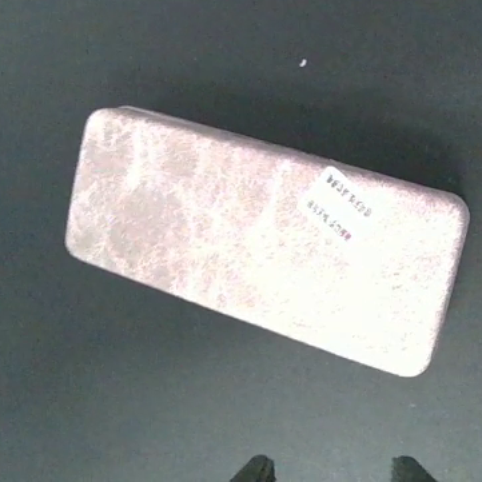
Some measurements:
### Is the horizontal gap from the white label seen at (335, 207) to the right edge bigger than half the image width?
no

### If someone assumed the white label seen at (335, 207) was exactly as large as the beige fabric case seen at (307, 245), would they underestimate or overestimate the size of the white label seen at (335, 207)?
overestimate

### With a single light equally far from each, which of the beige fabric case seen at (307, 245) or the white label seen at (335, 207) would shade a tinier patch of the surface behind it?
the white label

